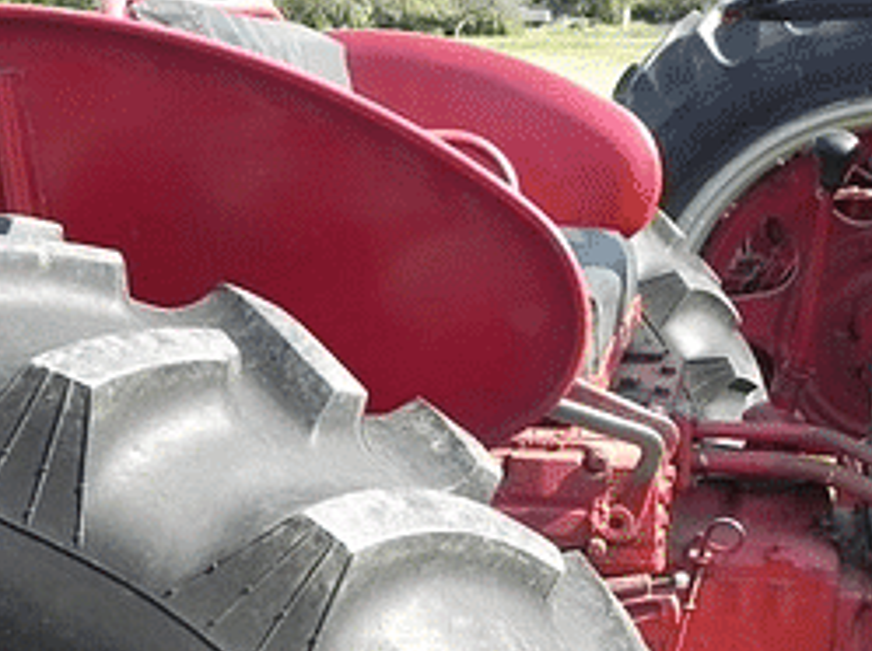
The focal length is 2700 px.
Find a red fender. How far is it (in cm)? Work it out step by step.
Location: (520, 124)
Opposite edges: (334, 33), (660, 197)
Size in the image = sqrt((660 - 334)**2 + (197 - 33)**2) = 365 px
Real size ~ 40.9 cm
Distance from the camera = focal length * real size / size in the image = 2700 * 40.9 / 365 = 302.5 cm
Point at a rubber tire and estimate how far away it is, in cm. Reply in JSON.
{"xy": [768, 89], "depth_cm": 387.6}
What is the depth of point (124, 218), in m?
2.254
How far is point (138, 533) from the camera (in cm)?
195.8
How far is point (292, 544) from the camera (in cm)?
196.7
